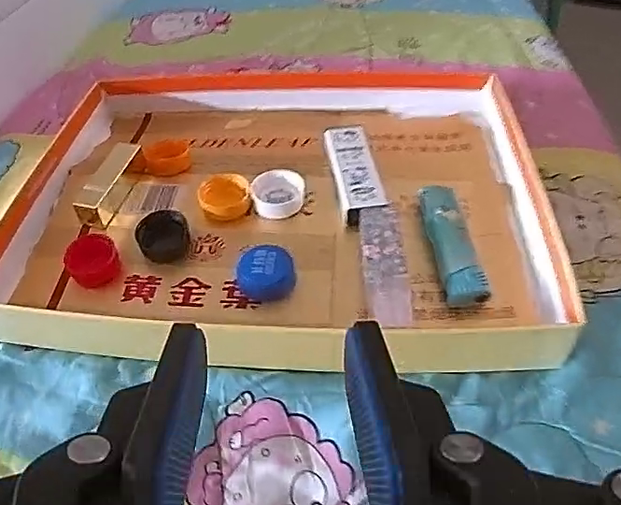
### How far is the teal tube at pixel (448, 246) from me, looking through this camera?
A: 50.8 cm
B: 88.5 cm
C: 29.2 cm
C: 29.2 cm

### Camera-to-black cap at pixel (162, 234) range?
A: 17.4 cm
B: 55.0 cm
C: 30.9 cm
C: 30.9 cm

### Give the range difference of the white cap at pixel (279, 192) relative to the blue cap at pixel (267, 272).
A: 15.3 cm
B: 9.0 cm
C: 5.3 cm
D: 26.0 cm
C: 5.3 cm

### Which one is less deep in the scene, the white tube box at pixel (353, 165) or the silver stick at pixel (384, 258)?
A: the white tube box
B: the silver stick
B: the silver stick

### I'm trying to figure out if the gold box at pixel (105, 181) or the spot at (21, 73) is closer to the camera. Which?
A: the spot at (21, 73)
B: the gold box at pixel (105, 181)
B: the gold box at pixel (105, 181)

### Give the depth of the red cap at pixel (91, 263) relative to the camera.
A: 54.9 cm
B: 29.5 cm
B: 29.5 cm

